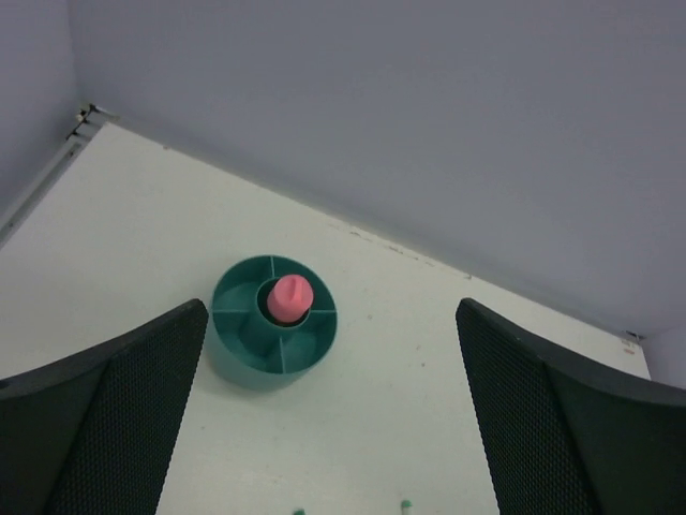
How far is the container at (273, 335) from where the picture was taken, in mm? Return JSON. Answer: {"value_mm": 450}
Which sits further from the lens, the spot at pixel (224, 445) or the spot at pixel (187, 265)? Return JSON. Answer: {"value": "spot at pixel (187, 265)"}
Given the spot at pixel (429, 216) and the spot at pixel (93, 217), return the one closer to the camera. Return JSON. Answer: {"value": "spot at pixel (93, 217)"}
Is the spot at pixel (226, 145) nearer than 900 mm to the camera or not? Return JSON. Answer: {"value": true}
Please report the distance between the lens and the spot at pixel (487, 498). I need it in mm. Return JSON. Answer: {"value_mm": 566}
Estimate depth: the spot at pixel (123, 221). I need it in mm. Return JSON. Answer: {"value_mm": 556}
